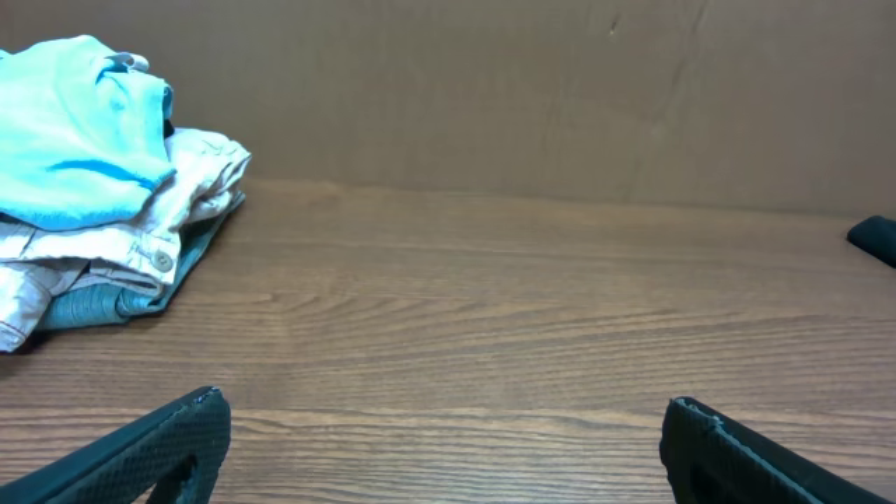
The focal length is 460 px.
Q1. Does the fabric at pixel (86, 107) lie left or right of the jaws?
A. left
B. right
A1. A

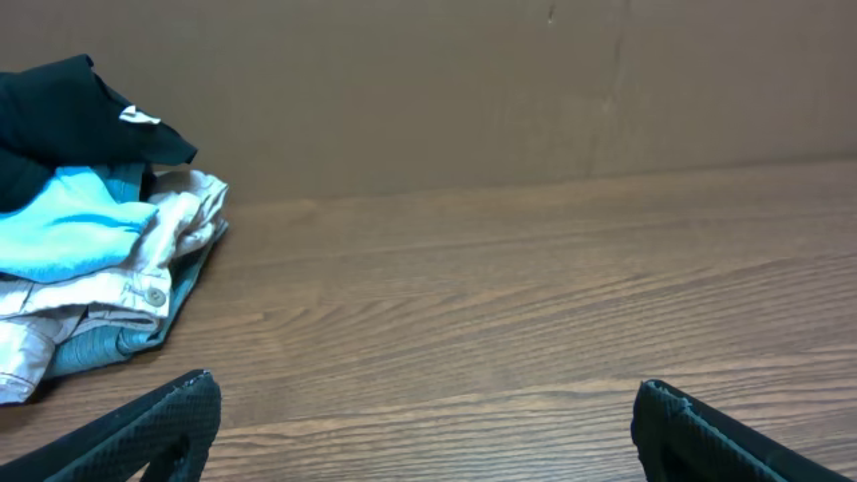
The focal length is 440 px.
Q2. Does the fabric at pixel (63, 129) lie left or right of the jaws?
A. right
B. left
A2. B

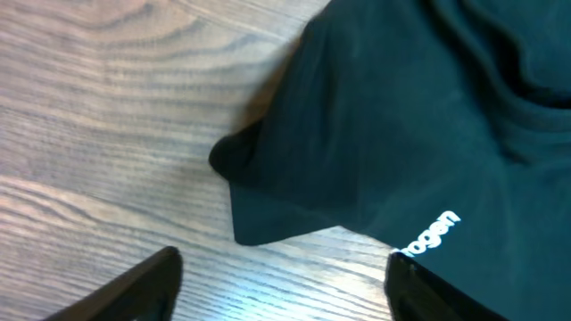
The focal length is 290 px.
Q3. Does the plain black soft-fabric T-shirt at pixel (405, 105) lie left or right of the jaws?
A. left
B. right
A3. B

